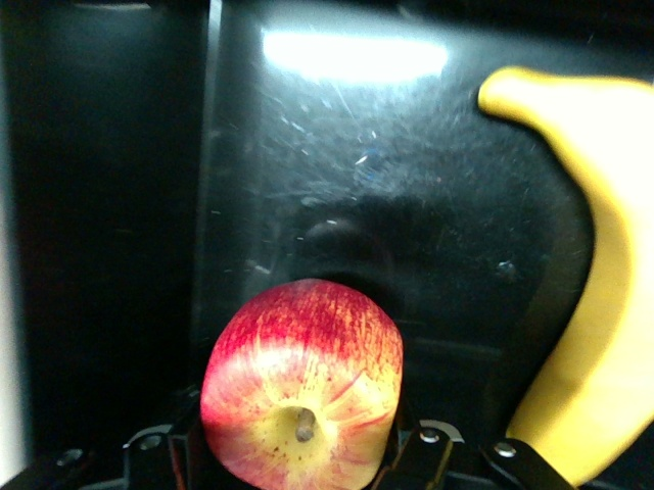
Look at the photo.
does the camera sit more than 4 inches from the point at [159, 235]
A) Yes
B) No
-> A)
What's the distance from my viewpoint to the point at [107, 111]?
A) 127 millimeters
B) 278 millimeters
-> A)
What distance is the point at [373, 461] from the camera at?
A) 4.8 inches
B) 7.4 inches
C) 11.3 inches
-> A)
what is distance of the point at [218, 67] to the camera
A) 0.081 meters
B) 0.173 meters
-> B)
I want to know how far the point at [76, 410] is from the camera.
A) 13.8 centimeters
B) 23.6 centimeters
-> A)
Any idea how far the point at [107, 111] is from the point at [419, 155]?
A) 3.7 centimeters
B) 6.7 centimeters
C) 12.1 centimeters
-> C)
